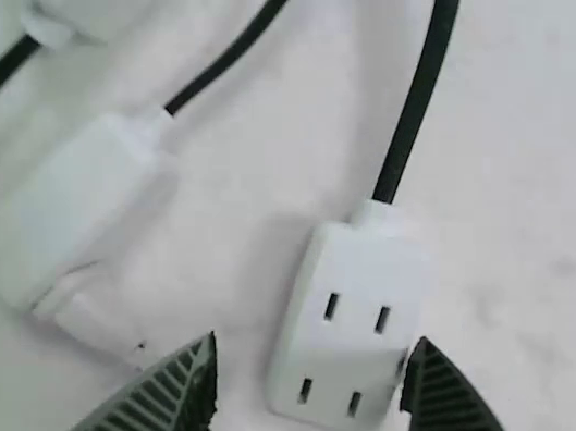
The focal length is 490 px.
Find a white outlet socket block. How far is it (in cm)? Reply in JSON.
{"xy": [345, 327], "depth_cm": 12.0}
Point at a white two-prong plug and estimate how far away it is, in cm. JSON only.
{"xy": [99, 317], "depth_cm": 11.8}
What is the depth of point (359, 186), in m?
0.130
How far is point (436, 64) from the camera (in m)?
0.115
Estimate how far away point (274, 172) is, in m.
0.132
